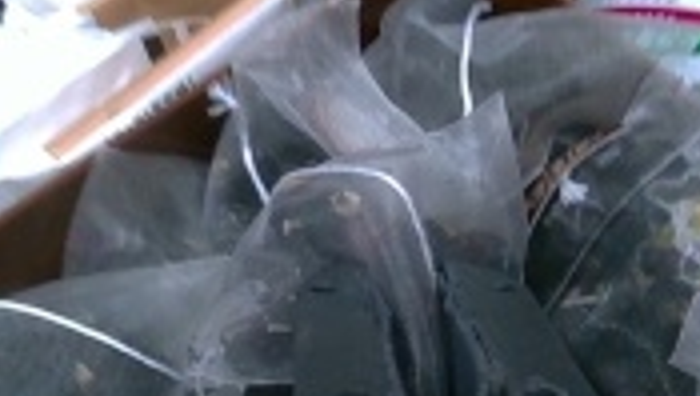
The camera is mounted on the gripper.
> What's the distance to pixel (522,78) from the camera position? In metres, please.
0.122 meters
> Say the depth of pixel (306,34). In metres, please.
0.130 meters
> Tell me how far into the scene pixel (334,198) sits, measured from the camera. In metres, please.
0.094 meters
